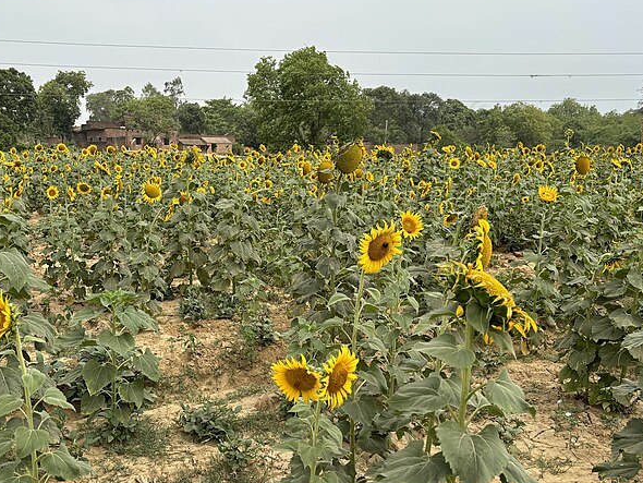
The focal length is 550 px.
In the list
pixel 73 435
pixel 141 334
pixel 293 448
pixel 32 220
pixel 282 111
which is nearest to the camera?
pixel 293 448

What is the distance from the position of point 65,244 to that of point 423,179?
7.02 metres

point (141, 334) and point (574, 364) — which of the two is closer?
point (574, 364)

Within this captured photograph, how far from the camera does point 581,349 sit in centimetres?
440

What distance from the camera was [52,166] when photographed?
12623 millimetres

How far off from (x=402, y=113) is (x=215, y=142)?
44.7m

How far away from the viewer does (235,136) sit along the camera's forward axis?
161 ft

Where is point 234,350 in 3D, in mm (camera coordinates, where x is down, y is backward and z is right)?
(1077, -5377, -859)

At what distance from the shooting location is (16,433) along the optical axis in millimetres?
2074

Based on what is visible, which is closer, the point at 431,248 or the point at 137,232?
the point at 431,248

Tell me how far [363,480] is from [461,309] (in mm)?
1151

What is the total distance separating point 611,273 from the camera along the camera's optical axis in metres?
4.36

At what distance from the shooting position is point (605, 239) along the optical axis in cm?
759

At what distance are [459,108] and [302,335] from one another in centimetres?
7350

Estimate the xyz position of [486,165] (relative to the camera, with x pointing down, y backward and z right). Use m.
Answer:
(-1.45, -10.85, 3.14)

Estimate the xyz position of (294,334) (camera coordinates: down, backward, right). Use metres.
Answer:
(0.58, -3.42, -0.17)

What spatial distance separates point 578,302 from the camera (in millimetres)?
4481

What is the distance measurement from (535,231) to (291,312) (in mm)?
4728

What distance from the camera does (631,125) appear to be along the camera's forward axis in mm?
41145

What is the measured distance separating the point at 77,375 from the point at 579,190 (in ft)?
18.8

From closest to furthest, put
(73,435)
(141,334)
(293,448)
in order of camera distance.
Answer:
(293,448)
(73,435)
(141,334)

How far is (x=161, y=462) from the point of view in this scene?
360 centimetres

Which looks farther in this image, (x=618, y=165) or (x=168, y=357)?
(x=618, y=165)
